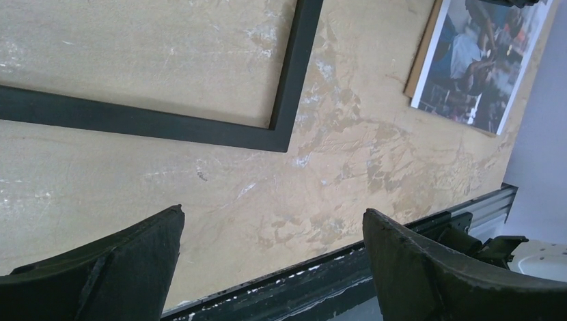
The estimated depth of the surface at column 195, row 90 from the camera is 0.250m.
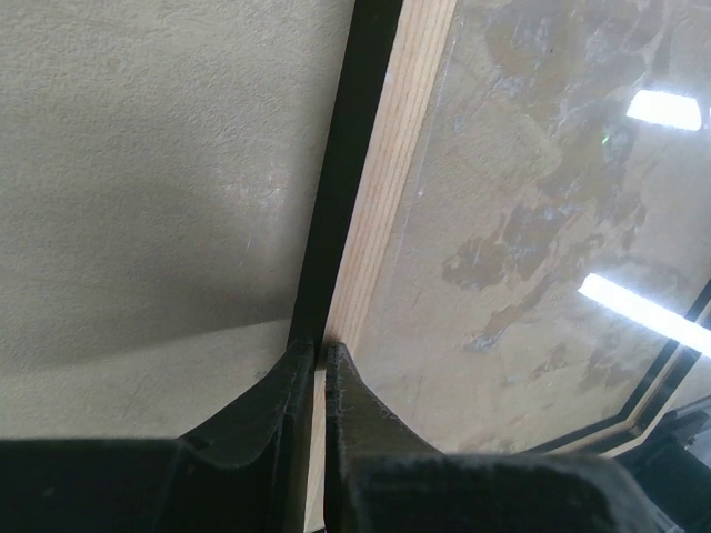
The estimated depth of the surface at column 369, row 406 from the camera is 0.091m.
